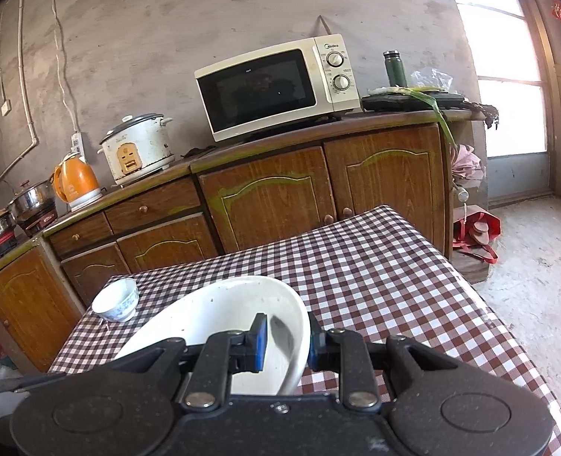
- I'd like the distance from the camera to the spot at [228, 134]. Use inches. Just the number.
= 32.1
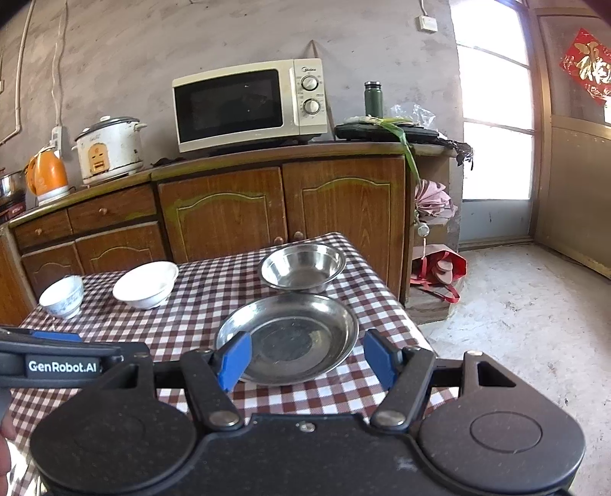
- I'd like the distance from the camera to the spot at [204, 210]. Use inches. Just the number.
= 30.8
